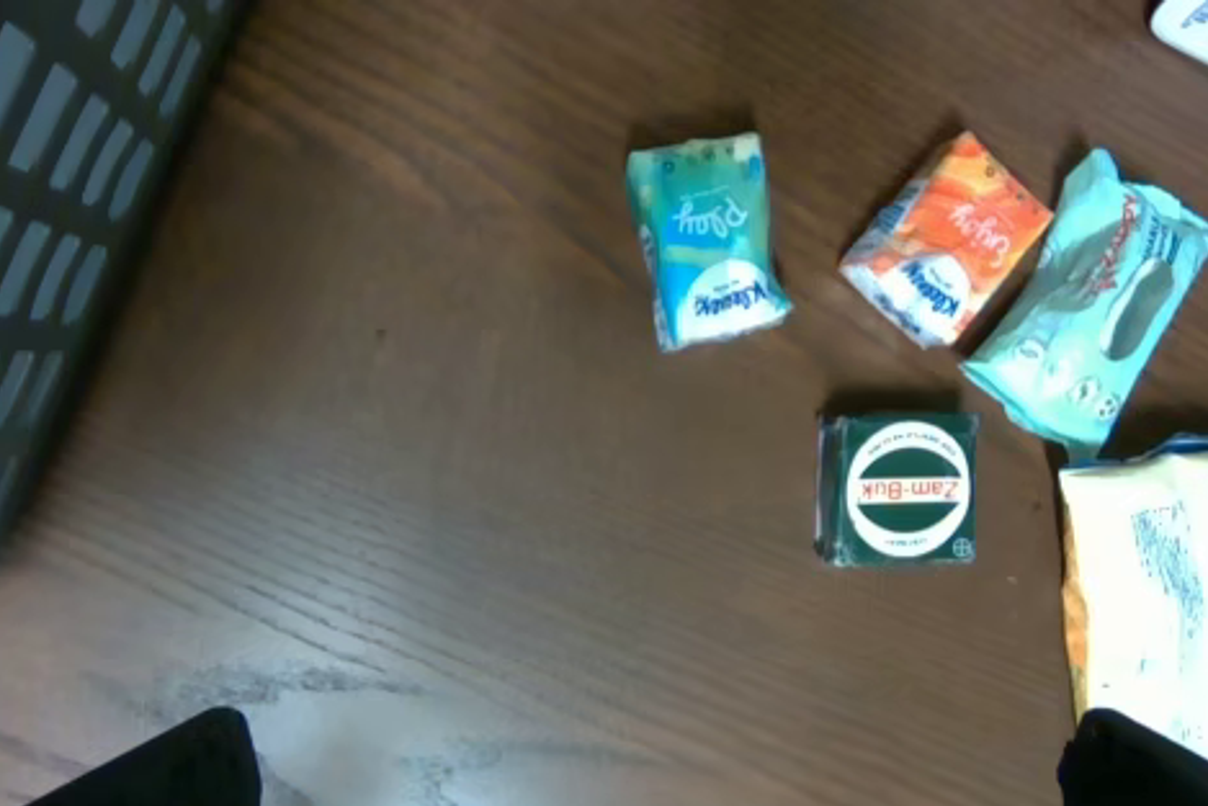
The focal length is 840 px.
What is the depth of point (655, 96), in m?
0.339
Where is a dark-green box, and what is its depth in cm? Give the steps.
Pixel: (895, 459)
Opposite edges: (820, 490), (974, 490)
Apparent size = 974 - 820 = 154 px
True size ≈ 6.6 cm
Depth = focal length · true size / apparent size = 840 · 6.6 / 154 = 36.0 cm
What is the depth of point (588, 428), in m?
0.342
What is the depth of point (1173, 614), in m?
0.366
